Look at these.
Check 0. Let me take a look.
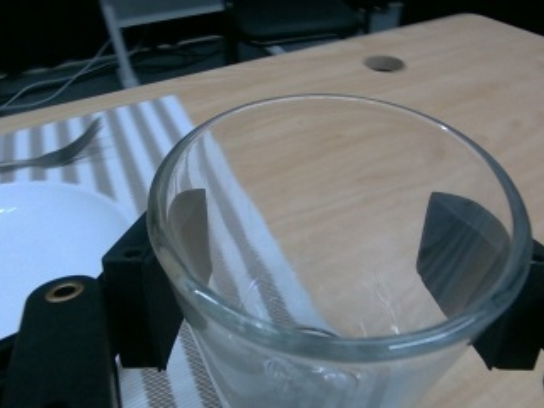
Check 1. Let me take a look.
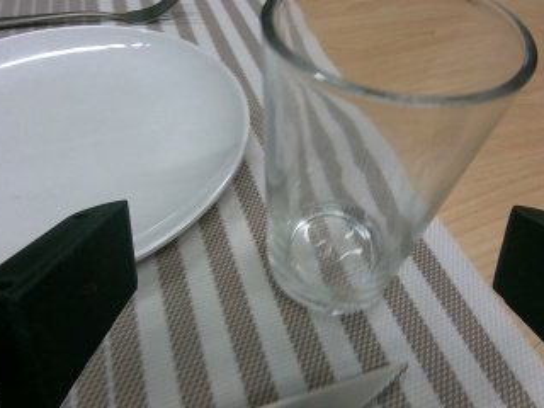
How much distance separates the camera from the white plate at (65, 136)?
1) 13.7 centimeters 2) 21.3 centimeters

2

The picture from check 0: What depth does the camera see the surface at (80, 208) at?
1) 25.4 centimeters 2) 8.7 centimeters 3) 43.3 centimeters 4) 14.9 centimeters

1

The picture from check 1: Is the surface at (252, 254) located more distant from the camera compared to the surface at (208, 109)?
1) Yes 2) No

2

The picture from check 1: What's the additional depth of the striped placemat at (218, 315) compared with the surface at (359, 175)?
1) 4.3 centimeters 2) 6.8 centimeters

2

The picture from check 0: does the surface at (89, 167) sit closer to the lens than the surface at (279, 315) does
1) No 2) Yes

1

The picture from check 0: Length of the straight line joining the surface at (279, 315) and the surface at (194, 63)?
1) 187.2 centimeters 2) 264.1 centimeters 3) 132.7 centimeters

1

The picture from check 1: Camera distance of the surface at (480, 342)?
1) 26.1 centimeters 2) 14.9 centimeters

2

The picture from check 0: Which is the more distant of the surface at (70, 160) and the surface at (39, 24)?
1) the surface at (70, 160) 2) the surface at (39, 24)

2

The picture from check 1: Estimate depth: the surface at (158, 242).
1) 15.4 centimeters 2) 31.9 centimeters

1

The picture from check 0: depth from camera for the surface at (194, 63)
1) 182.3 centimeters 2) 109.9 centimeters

1

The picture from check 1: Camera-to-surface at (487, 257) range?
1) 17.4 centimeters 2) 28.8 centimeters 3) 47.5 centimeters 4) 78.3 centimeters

1

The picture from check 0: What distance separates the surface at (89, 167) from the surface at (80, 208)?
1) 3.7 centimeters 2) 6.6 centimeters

2

